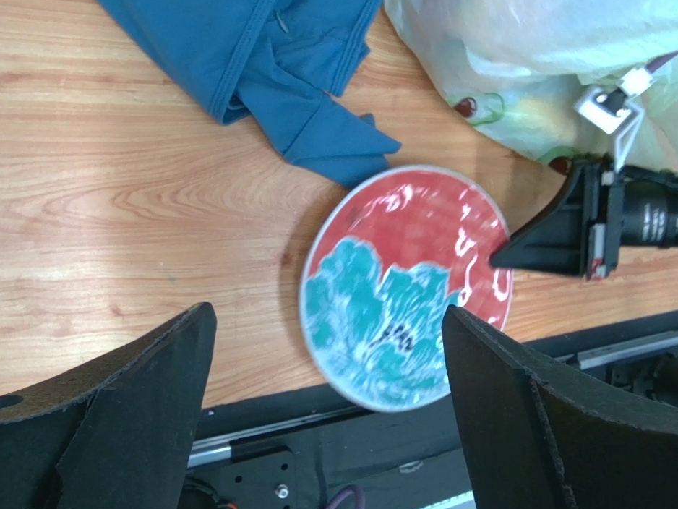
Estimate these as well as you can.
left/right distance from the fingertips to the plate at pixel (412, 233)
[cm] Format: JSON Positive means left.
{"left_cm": -7.3}
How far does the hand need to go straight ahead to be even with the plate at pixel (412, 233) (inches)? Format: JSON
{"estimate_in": 8.1}
